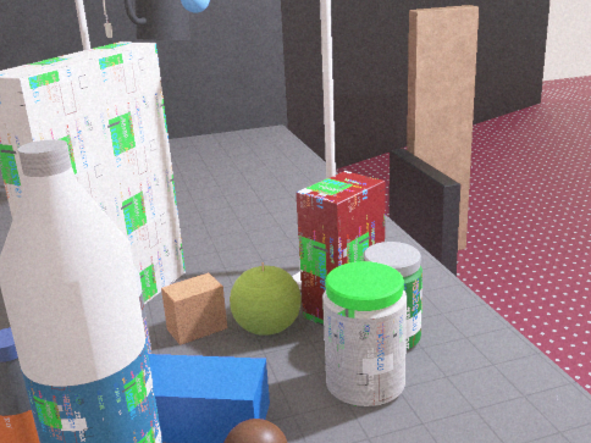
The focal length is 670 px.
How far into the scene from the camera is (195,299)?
765mm

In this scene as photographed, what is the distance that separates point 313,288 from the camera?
2.572 feet

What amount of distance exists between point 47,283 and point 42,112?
11.68 inches

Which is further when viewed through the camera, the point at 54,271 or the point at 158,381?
the point at 158,381

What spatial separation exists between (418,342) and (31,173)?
46.6cm

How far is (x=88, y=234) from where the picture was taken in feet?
1.451

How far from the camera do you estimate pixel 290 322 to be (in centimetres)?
76.6

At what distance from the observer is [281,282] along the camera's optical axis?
75.5 centimetres

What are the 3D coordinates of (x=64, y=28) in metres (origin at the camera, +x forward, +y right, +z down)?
(1.404, -0.482, -0.402)

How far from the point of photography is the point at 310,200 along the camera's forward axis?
73.8cm

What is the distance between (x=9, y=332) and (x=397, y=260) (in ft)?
1.230

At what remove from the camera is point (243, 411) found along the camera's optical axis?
60.0 centimetres

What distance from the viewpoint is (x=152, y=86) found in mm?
817

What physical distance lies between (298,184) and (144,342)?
29.94 inches

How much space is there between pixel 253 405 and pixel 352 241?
0.759 ft

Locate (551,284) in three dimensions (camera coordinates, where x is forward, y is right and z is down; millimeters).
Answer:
(2684, 1035, 257)

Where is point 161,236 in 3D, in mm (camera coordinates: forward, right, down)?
(877, -174, 19)

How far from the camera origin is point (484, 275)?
278.7 centimetres

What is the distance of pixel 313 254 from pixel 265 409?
19.0 cm
